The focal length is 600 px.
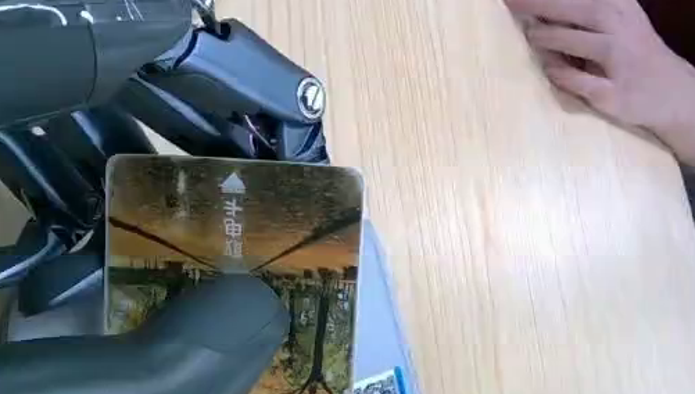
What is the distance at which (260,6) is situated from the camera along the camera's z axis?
0.249 m

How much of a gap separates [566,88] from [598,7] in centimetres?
5.3

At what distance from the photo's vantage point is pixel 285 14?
0.846 feet

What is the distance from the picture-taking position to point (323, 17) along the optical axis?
27.5cm

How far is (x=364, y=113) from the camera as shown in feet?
0.902

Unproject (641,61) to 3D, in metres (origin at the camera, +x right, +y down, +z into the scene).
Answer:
(0.182, -0.084, 0.395)

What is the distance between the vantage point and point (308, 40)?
26.3 cm

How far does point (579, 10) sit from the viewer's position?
0.378m

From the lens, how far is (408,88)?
0.304m

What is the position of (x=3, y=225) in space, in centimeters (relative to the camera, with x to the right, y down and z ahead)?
(-9.9, 0.8, 16.1)

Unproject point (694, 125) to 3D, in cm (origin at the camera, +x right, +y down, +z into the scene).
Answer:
(23.8, -4.9, 43.9)

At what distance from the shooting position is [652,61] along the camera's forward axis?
40.1 cm

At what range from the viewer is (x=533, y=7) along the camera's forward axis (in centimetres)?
38.8
